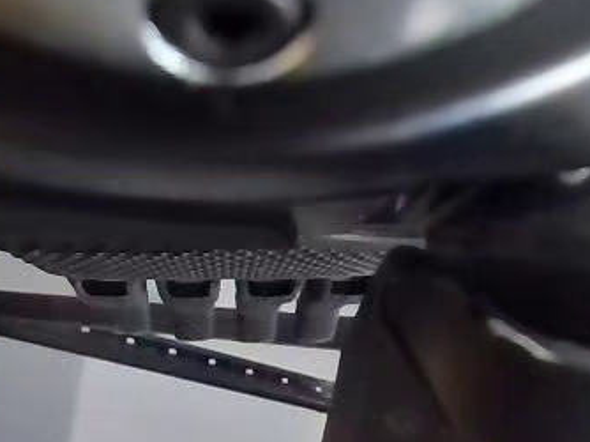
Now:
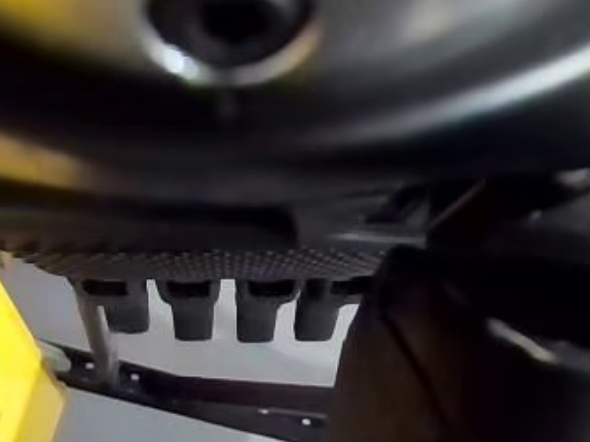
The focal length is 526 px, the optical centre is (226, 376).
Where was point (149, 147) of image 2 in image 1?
on the gripper
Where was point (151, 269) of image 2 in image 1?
on the gripper
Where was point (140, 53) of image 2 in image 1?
moved
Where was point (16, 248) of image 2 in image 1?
on the gripper
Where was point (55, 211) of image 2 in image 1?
on the gripper
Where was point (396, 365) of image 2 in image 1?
on the gripper
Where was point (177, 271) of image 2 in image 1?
on the gripper
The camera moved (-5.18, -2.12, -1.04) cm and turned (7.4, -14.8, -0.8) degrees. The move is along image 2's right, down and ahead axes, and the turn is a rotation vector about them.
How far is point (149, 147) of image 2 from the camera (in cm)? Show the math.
Match in image 1: it moves with the camera, so can't triangulate
Estimated depth ≈ 4.6 cm
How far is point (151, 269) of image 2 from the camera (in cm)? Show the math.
Match in image 1: it moves with the camera, so can't triangulate
Estimated depth ≈ 8.2 cm
